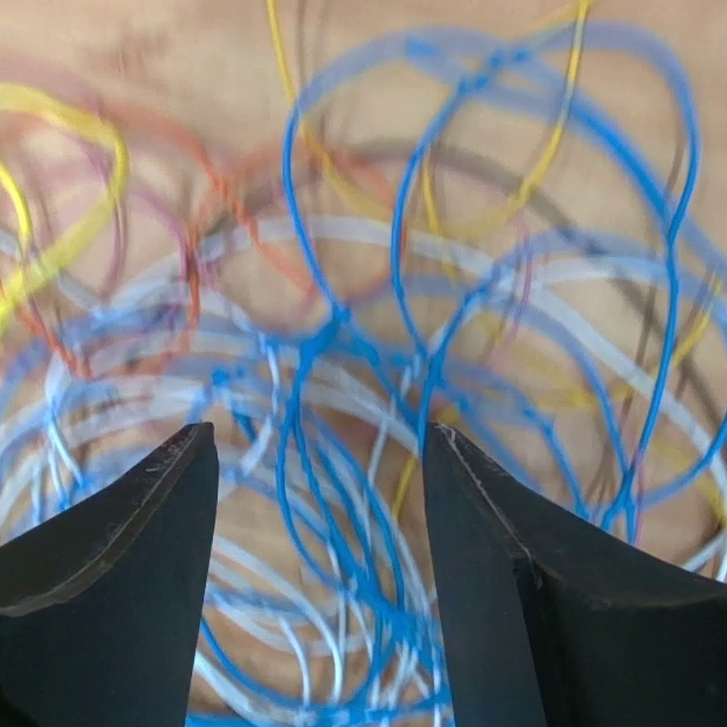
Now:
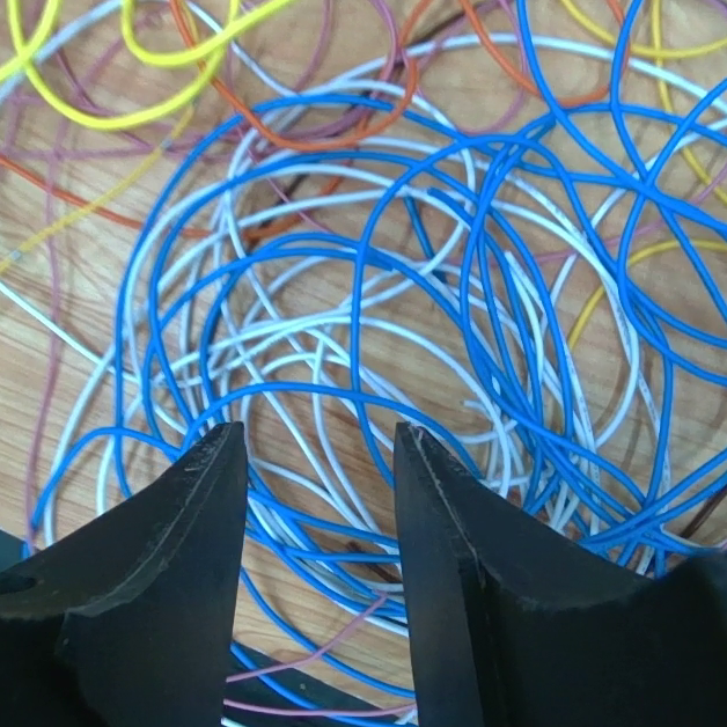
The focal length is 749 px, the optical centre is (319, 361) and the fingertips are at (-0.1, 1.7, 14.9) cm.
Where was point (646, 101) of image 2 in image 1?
[432, 273]
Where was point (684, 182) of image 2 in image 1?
[477, 347]
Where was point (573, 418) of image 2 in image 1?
[405, 579]
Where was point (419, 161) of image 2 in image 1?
[225, 362]
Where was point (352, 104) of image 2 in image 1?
[151, 322]
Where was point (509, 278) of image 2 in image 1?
[328, 459]
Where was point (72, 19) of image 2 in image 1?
out of view
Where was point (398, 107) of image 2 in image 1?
[193, 320]
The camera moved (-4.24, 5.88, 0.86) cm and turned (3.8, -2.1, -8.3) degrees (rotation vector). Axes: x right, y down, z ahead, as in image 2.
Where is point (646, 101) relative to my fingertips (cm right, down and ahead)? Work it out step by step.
Match in image 1: (432, 273)
Lens distortion: small
Corrected for the turn = (432, 273) rotated by (-3.8, 2.1, 8.3) degrees = (468, 342)
Parallax in y = 342 − 101 = 241 px
Pixels from centre = 342 − 361 = -19 px
Depth = (focal length × move down − pixels from centre × move ahead) / parallax = (749 × 5.88 − (-19) × 0.86) / 241 = (4404.12 − (-16.34)) / 241 = 4420.46 / 241 = 18.3 cm
Right of the camera = (x − centre x) × depth / focal length = (646 − 319) × 18.3 / 749 = 8.0 cm
Down from the camera = (y − centre y) × depth / focal length = (101 − 361) × 18.3 / 749 = -6.4 cm
From the fingertips = (right, down, depth) − fingertips = (8.0, -6.4, 18.3) − (-0.1, 1.7, 14.9) = (8.1, -8.1, 3.4) cm
Is that point where the fingertips would close? no
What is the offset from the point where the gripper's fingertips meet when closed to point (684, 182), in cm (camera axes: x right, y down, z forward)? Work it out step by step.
Match in image 1: (477, 347)
Lens distortion: small
Corrected for the turn = (477, 347) rotated by (-3.8, 2.1, 8.3) degrees = (503, 422)
Parallax in y = 422 − 182 = 240 px
Pixels from centre = 422 − 361 = 61 px
Depth = (focal length × move down − pixels from centre × move ahead) / parallax = (749 × 5.88 − 61 × 0.86) / 240 = (4404.12 − 52.46) / 240 = 4351.66 / 240 = 18.1 cm
Right of the camera = (x − centre x) × depth / focal length = (684 − 319) × 18.1 / 749 = 8.8 cm
Down from the camera = (y − centre y) × depth / focal length = (182 − 361) × 18.1 / 749 = -4.3 cm
From the fingertips = (right, down, depth) − fingertips = (8.8, -4.3, 18.1) − (-0.1, 1.7, 14.9) = (8.9, -6.0, 3.2) cm
Is that point where the fingertips would close? no
